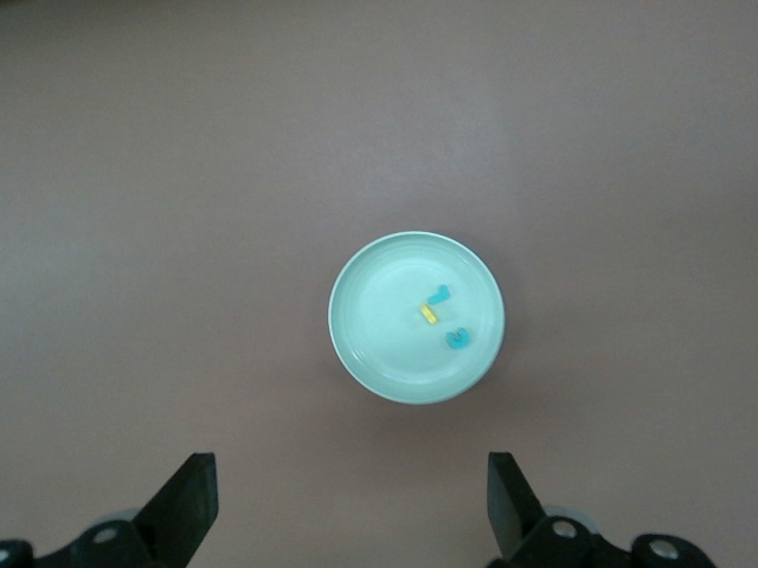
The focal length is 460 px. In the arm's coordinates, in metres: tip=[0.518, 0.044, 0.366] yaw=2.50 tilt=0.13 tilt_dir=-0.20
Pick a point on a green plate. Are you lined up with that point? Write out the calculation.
Green plate: pixel (376, 346)
Where the gripper would land: (412, 295)
Gap right in the picture ≈ -0.044 m
Gap up in the picture ≈ -0.060 m
Picture right, in the arm's axes = (cos(yaw), sin(yaw)) = (cos(2.50), sin(2.50)) = (-0.801, 0.598)
Picture up, in the arm's axes = (-sin(yaw), cos(yaw)) = (-0.598, -0.801)
Move = gap right · picture right + gap up · picture up = -0.044 · (-0.801, 0.598) + (-0.060) · (-0.598, -0.801) = (0.071, 0.022) m
Goal = tip + move = (0.518, 0.044) + (0.071, 0.022) = (0.589, 0.066) m
Distance to move = √(0.071² + 0.022²) = 0.074 m
Lined up (within 0.02 m)? 0.074 ≥ 0.02, so no
